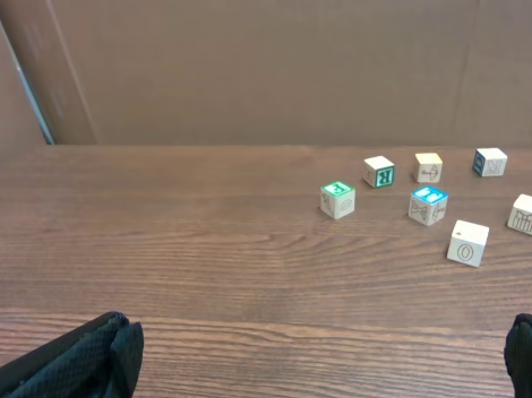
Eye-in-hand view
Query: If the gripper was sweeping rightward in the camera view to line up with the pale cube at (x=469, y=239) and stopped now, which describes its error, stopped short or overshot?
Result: stopped short
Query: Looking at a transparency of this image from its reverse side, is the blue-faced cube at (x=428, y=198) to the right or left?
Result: left
